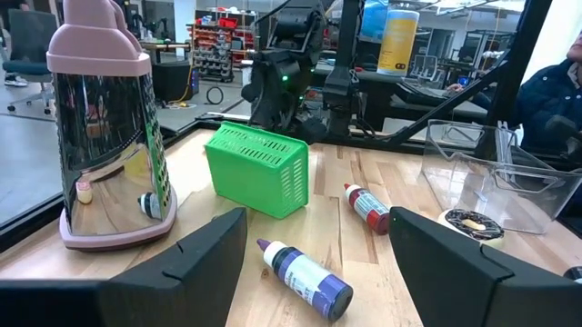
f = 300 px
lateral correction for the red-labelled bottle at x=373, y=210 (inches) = right 3.8
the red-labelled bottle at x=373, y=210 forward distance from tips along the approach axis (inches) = 10.2
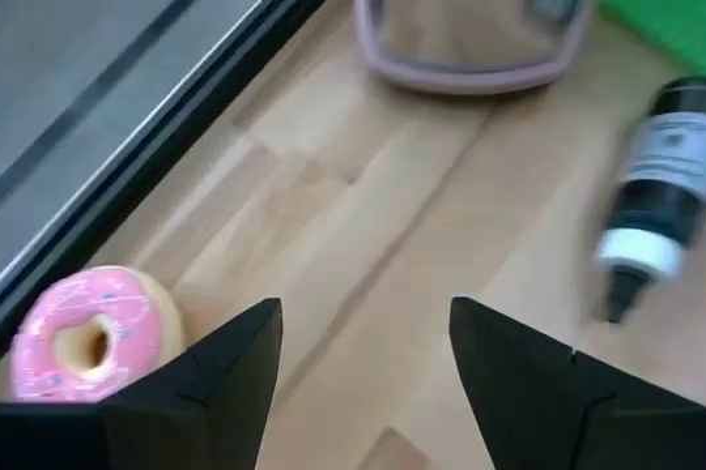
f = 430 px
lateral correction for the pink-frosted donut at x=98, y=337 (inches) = left 4.7
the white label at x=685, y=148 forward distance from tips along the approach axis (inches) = 3.3
